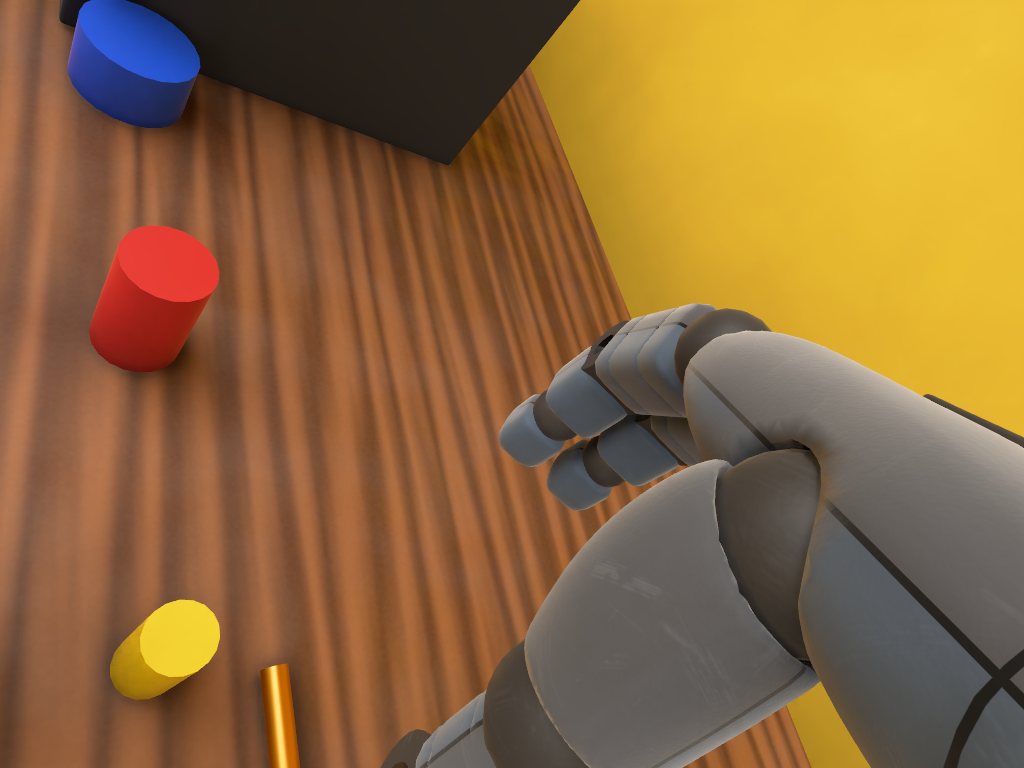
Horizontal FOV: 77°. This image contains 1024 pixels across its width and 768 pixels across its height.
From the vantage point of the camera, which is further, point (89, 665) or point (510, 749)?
point (89, 665)

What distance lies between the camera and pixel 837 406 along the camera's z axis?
0.240ft

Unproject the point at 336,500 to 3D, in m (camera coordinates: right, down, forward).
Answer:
(-0.079, 0.052, 0.292)

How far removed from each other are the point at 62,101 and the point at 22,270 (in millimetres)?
101

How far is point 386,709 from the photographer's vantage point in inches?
10.26

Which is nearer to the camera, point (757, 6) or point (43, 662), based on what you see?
point (43, 662)

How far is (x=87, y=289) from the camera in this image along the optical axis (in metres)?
0.268

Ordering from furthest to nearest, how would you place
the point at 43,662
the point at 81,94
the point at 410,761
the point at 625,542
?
the point at 81,94
the point at 43,662
the point at 410,761
the point at 625,542

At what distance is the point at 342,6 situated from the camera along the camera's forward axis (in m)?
0.354

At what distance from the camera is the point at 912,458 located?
6.0 cm

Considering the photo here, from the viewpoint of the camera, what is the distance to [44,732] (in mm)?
194

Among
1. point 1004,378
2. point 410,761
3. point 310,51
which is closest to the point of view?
point 410,761

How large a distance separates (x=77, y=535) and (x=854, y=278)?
2.378ft

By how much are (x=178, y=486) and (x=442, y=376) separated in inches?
6.13

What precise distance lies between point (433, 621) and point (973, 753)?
0.884ft

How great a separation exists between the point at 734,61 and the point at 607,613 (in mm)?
919

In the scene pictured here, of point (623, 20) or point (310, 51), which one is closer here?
point (310, 51)

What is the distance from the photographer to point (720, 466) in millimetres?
78

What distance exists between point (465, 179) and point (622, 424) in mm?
367

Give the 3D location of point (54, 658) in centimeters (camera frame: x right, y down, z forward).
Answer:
(-14.4, 8.6, 20.4)

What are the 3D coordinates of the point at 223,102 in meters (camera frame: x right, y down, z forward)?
(-0.164, -0.160, 0.368)

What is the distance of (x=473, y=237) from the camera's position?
18.00 inches

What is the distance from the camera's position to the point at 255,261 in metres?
0.328
